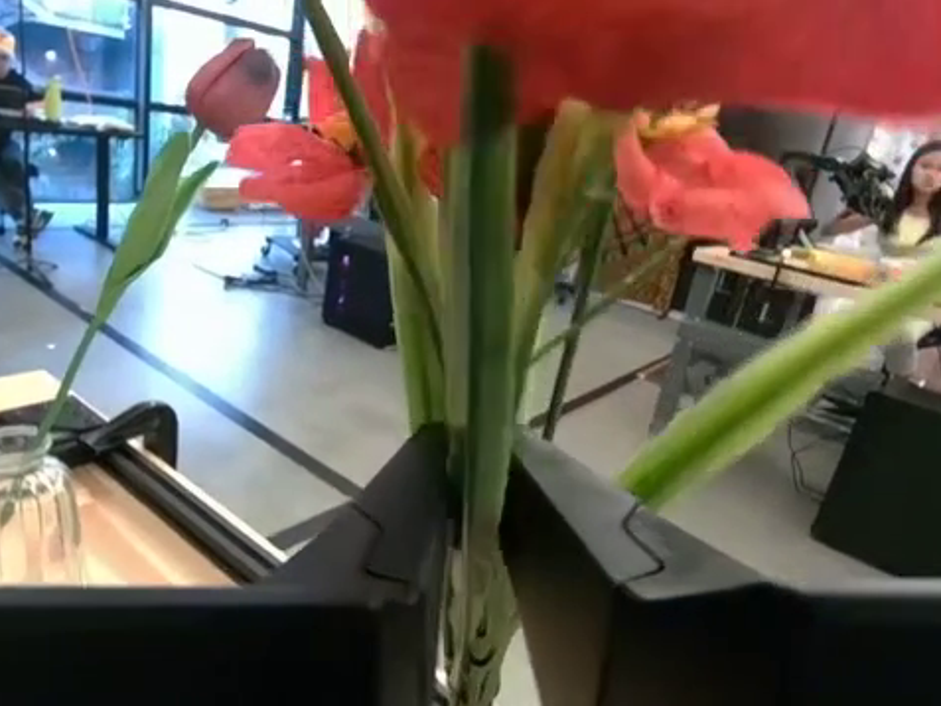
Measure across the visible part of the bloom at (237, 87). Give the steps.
Physical size ~ 4.6 cm
Endpoints: (197, 121), (272, 60)
Apparent size = sqrt((272 - 197)**2 + (121 - 60)**2) = 97 px
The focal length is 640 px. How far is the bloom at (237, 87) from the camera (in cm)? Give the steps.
Depth = focal length * physical size / apparent size = 640 * 4.6 / 97 = 30.4 cm
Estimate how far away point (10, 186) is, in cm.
357.0
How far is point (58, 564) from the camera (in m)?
0.335
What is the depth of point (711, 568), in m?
0.061
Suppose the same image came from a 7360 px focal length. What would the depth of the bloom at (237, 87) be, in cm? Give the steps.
Depth = focal length * physical size / apparent size = 7360 * 4.6 / 97 = 349.0 cm
